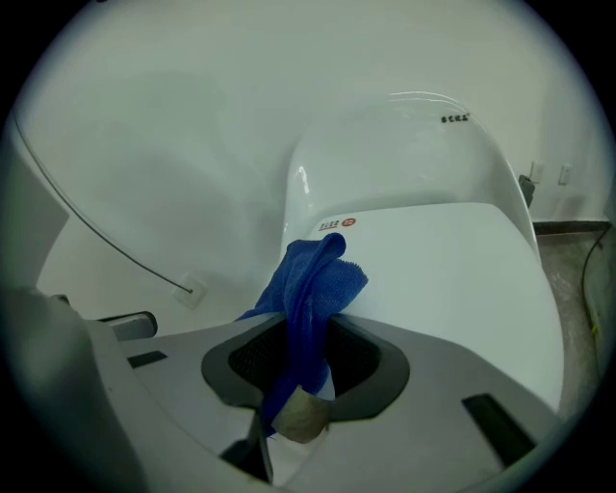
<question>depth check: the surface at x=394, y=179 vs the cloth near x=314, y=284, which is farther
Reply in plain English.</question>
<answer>Between the surface at x=394, y=179 and the cloth near x=314, y=284, the one lying at greater depth is the surface at x=394, y=179.</answer>
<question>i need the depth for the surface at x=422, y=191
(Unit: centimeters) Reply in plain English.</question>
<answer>Along the camera's viewing axis, the surface at x=422, y=191 is 20.3cm out.</answer>
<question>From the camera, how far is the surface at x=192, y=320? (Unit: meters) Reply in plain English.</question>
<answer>From the lens, the surface at x=192, y=320 is about 0.388m away.</answer>
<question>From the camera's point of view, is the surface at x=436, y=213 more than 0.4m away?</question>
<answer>No.</answer>
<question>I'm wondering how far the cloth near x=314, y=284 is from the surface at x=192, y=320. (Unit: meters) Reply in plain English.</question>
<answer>The vector from the surface at x=192, y=320 to the cloth near x=314, y=284 has a length of 0.551m.</answer>
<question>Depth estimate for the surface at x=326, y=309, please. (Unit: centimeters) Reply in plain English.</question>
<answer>The estimated depth of the surface at x=326, y=309 from the camera is 9.6cm.</answer>
